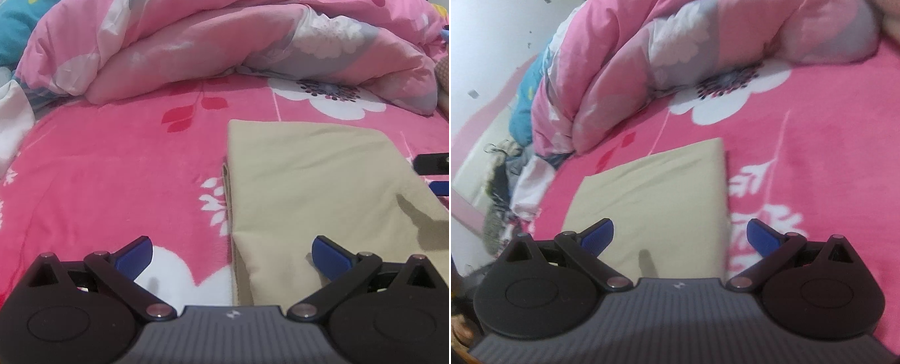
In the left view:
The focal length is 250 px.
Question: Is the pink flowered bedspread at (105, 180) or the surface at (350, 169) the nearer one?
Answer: the surface at (350, 169)

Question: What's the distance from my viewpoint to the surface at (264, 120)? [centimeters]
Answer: 35.0 centimeters

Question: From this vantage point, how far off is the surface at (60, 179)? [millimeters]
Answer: 256 millimeters

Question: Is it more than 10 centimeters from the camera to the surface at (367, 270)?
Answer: no

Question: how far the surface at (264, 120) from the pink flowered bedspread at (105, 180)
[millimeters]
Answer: 233 millimeters

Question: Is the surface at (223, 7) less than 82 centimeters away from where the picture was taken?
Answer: yes

